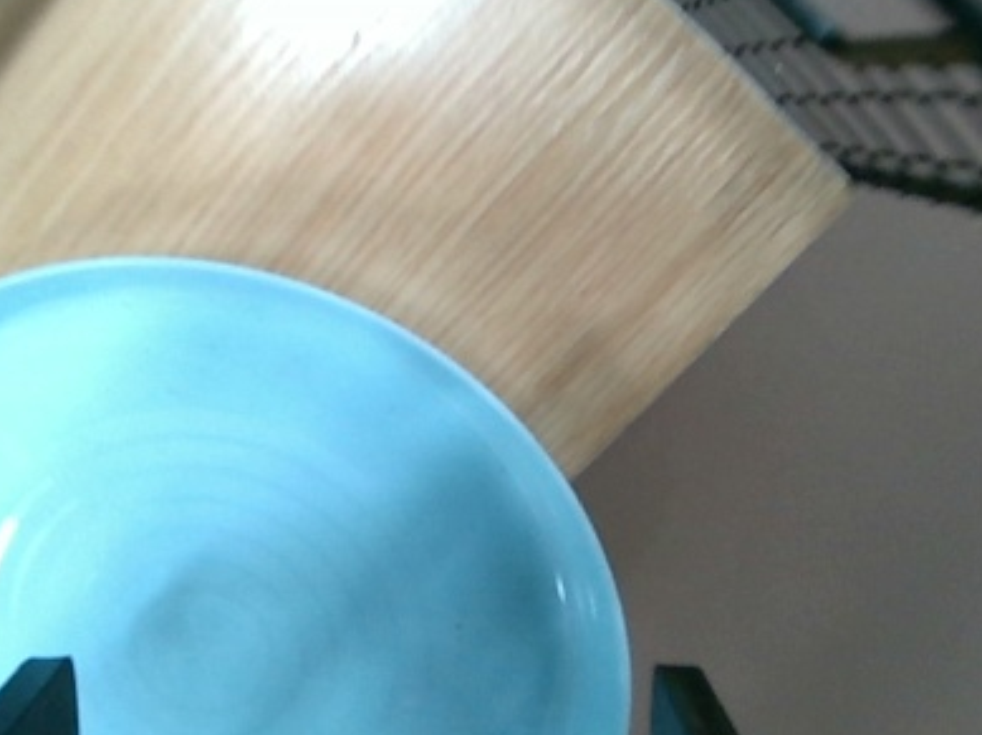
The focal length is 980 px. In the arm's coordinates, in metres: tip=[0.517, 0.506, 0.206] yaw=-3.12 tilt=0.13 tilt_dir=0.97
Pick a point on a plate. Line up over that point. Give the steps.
Plate: pixel (316, 577)
Going straight down, the gripper lands at: (399, 576)
Gap right in the picture ≈ -0.018 m
Gap up in the picture ≈ -0.001 m
Picture right, in the arm's axes = (cos(yaw), sin(yaw)) = (cos(-3.12), sin(-3.12)) = (-1.000, -0.022)
Picture up, in the arm's axes = (-sin(yaw), cos(yaw)) = (0.022, -1.000)
Move = gap right · picture right + gap up · picture up = -0.018 · (-1.000, -0.022) + (-0.001) · (0.022, -1.000) = (0.018, 0.001) m
New position = tip + move = (0.517, 0.506) + (0.018, 0.001) = (0.535, 0.507) m
Length of the move = √(0.018² + 0.001²) = 0.018 m
Already lined up (within 0.02 m)? 0.018 < 0.02, so yes
